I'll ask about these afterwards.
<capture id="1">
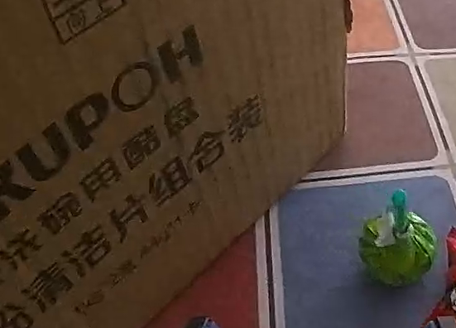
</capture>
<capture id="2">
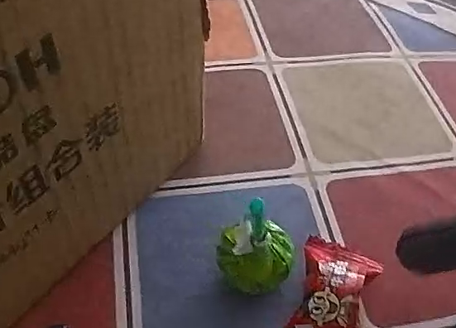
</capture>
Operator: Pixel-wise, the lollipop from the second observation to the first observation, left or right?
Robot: right
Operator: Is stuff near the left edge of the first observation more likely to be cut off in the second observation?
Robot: yes
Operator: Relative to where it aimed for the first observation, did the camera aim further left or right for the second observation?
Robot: right
